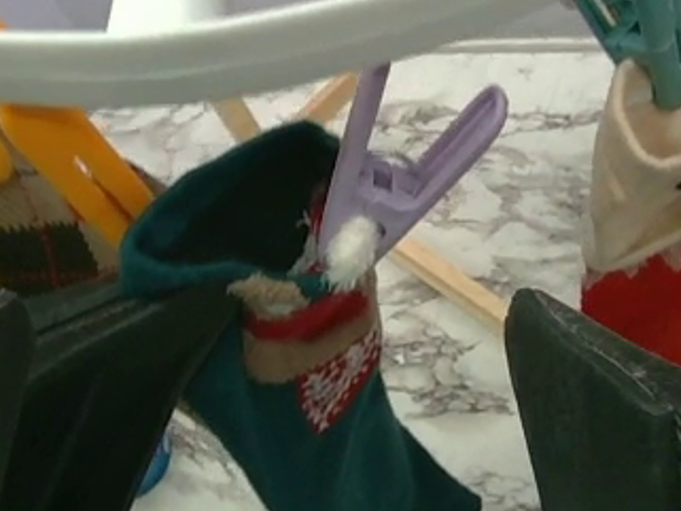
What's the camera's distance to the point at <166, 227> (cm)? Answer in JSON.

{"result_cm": 19.0}

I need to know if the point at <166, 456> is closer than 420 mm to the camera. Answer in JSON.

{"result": false}

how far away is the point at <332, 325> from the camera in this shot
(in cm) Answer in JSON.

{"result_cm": 21.0}

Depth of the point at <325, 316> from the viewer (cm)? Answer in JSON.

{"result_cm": 20.7}

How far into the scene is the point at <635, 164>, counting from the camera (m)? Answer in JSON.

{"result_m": 0.211}

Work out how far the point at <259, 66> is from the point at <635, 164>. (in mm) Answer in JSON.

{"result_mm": 105}

